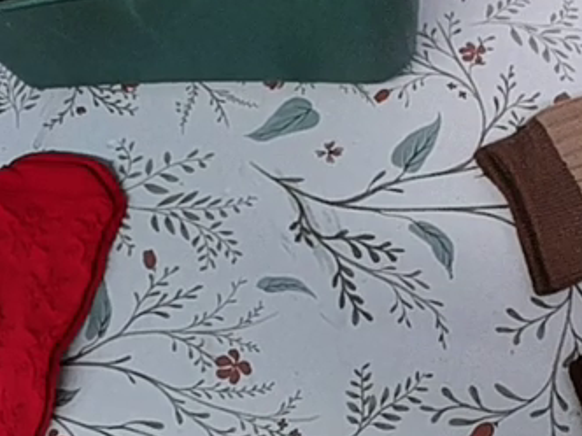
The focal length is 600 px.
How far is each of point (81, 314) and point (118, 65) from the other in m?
0.123

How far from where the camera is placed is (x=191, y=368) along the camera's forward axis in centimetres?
23.6

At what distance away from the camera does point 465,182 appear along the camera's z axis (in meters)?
0.248

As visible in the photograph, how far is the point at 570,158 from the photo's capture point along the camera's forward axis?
0.236m

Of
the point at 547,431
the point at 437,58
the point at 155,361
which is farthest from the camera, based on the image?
the point at 437,58

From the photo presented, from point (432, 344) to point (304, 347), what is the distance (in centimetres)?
5.1

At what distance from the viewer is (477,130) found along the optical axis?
0.257m

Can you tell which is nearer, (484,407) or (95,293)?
(484,407)

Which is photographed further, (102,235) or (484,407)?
(102,235)

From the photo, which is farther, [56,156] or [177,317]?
[56,156]

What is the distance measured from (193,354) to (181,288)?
0.099ft

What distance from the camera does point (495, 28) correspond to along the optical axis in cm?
27.7

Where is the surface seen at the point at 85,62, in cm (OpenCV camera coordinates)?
(-9.9, -7.9, 27.8)

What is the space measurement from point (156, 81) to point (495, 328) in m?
0.197

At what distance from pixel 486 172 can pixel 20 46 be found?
0.222m

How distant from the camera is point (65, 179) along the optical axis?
0.898ft

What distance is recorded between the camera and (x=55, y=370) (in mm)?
234

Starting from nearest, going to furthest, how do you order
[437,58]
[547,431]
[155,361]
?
1. [547,431]
2. [155,361]
3. [437,58]

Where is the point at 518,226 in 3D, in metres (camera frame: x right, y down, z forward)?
(0.094, 0.002, 0.236)

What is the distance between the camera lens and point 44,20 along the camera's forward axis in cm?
24.0

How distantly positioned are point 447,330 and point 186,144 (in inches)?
5.73

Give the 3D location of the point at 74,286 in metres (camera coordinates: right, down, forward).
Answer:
(-0.095, 0.029, 0.249)

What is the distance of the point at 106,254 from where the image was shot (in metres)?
0.260
